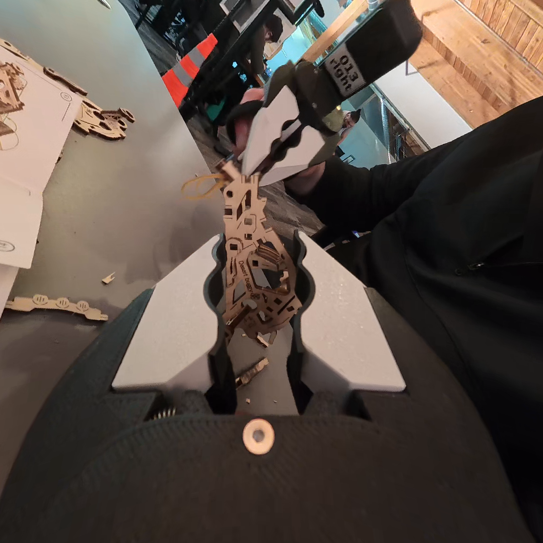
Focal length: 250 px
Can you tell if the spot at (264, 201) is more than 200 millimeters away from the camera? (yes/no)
No
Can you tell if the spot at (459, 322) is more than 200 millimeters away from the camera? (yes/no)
Yes
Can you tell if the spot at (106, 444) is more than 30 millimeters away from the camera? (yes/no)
Yes
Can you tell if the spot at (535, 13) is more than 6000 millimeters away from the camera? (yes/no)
No
